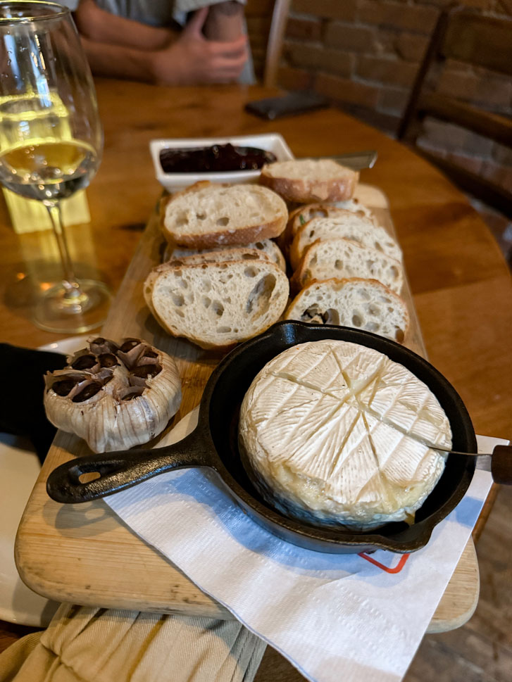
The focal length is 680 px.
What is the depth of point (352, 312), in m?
0.429
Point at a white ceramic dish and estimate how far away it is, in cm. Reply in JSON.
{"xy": [222, 177], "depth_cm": 53.0}
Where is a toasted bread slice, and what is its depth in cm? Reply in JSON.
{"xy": [218, 300], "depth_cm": 43.6}
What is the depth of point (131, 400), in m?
0.349
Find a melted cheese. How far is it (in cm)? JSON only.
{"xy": [342, 434], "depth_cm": 32.9}
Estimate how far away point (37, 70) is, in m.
0.412
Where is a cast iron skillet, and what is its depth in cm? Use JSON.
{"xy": [233, 473], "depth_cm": 34.3}
